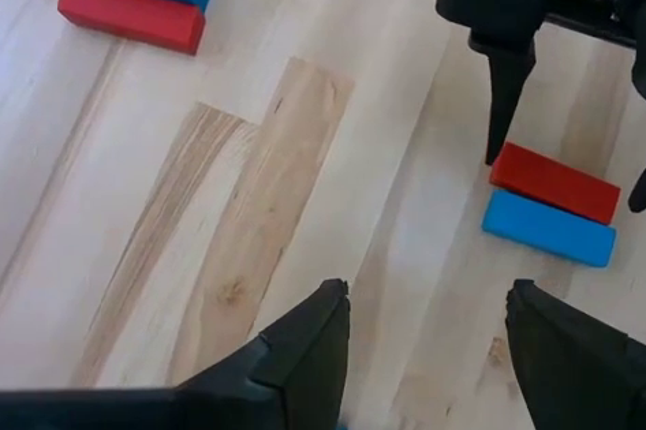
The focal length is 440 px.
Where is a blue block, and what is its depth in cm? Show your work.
Position in the image: (523, 221)
Edge pixels: (488, 208), (611, 249)
Apparent span = √((611 − 488)² + (249 − 208)²) = 130 px
Real span ≈ 7.7 cm
Depth = focal length × real span ÷ apparent span = 440 × 7.7 ÷ 130 = 26.1 cm
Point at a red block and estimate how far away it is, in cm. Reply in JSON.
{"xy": [107, 7], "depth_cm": 25.0}
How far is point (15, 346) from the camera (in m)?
0.245
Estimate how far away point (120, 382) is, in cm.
24.8
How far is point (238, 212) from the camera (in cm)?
26.1
